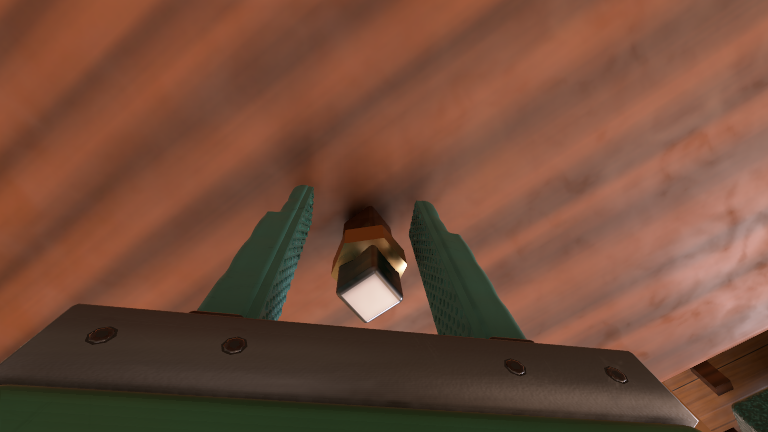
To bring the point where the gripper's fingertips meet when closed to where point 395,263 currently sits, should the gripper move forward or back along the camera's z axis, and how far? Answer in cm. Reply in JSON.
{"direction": "back", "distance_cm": 3.4}

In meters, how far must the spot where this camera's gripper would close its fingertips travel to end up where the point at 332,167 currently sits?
0.034

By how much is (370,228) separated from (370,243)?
15mm

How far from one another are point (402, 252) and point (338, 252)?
0.035 metres

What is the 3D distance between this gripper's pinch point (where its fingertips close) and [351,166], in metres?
0.030

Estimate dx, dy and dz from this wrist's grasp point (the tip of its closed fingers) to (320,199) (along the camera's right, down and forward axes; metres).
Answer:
(-0.028, -0.008, 0.012)

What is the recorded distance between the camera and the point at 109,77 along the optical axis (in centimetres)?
18.6

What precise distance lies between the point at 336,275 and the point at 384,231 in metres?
0.034

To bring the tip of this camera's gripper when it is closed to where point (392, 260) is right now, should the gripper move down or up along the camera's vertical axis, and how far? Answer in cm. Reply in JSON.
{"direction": "down", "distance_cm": 2.5}

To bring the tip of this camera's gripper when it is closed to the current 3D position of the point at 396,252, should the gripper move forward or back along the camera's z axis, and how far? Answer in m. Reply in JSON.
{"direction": "back", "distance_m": 0.033}

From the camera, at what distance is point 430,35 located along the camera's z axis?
0.188 m

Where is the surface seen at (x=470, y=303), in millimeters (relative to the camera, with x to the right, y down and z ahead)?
(29, 29, 113)

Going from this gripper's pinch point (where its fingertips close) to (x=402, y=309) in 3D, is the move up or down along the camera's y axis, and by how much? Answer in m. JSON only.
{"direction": "down", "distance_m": 0.073}

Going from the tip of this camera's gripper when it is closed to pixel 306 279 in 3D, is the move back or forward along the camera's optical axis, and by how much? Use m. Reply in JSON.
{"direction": "forward", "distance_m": 0.034}

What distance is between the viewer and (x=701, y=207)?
23.9cm

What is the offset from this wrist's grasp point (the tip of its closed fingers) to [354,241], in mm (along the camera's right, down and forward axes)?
(-2, 15, -36)

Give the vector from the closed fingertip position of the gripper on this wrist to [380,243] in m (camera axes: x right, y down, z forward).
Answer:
(0.011, 0.016, -0.037)

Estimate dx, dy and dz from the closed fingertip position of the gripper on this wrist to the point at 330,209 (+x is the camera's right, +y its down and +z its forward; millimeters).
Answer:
(-22, -2, 15)

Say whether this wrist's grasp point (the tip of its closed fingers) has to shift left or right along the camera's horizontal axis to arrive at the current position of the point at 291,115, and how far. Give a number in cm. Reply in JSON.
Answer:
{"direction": "left", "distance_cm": 4.1}

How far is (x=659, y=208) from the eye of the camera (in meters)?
0.238
